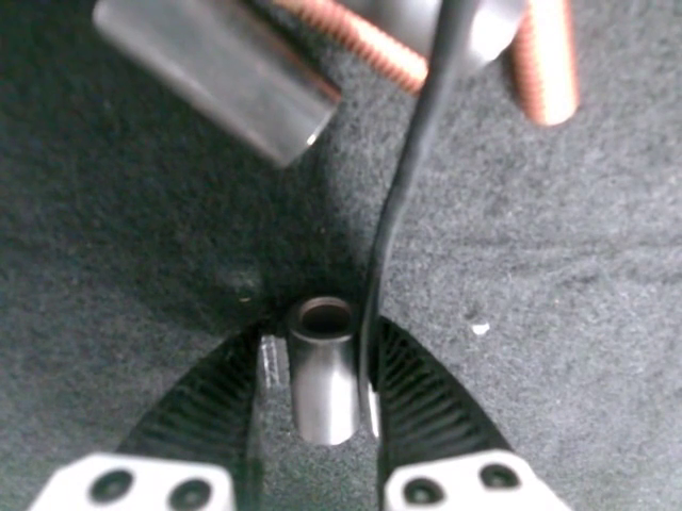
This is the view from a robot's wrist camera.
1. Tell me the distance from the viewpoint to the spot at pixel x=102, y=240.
133mm
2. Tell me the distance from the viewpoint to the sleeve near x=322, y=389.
122mm
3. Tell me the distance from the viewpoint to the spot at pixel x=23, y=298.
142mm
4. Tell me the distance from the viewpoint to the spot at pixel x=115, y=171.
123mm
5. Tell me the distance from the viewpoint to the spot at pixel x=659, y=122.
123mm
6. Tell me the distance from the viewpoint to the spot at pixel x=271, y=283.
144mm
